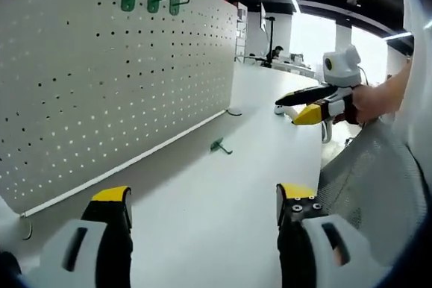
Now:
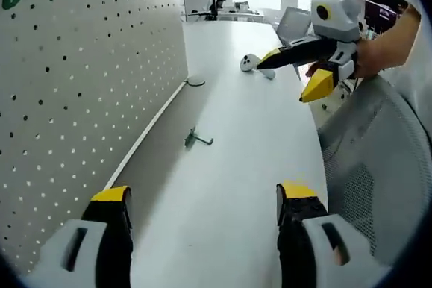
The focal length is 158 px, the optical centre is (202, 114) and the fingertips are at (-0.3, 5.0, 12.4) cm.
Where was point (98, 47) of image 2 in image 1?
[160, 62]
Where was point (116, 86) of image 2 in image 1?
[167, 93]
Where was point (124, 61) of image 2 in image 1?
[178, 78]
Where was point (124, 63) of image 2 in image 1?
[178, 80]
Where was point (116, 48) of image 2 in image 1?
[174, 67]
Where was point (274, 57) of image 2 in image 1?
[291, 97]
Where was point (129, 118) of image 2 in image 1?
[169, 120]
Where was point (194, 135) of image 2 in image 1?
[219, 144]
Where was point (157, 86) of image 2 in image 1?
[197, 106]
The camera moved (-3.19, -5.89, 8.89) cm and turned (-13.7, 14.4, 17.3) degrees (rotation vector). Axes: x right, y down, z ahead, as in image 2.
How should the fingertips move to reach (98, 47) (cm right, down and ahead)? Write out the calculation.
Match in image 1: (160, 62)
Lens distortion: too large to triangulate
Depth by eye ≈ 16.4 cm
Right of the camera ≈ -13.9 cm
Down from the camera ≈ -9.0 cm
From the fingertips = (right, down, depth) − fingertips = (-13.9, -9.0, 16.4) − (-0.3, 5.0, 12.4) = (-13.6, -14.0, 4.0) cm
Between the fingers? no
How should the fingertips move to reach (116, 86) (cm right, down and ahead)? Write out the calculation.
Match in image 1: (167, 93)
Lens distortion: too large to triangulate
Depth by eye ≈ 21.5 cm
Right of the camera ≈ -13.2 cm
Down from the camera ≈ -4.2 cm
From the fingertips = (right, down, depth) − fingertips = (-13.2, -4.2, 21.5) − (-0.3, 5.0, 12.4) = (-12.9, -9.2, 9.1) cm
Between the fingers? no
